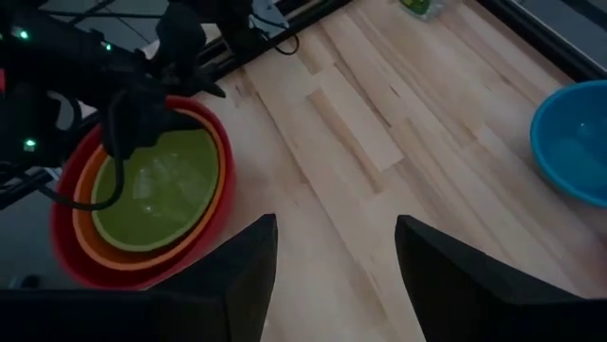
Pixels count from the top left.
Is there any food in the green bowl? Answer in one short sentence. No, the green bowl looks empty.
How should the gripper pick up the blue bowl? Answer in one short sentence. Grip it by the rim, with one finger inside and one outside.
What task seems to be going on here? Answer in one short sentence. The robot seems to be nesting bowls into a stack.
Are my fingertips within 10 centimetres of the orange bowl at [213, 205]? no
